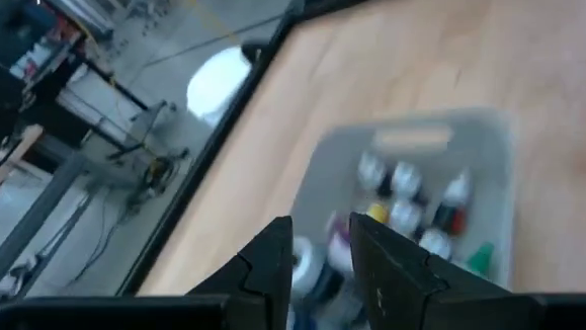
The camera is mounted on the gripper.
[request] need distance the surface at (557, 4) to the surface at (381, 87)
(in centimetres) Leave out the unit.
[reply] 17.7
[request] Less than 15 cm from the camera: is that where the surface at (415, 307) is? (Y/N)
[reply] Y
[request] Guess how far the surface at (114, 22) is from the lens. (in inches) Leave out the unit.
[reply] 183.7
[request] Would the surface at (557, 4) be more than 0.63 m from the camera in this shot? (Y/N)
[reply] N
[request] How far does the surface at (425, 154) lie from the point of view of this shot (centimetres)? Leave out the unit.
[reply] 24.6
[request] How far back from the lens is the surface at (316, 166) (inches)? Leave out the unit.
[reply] 10.4
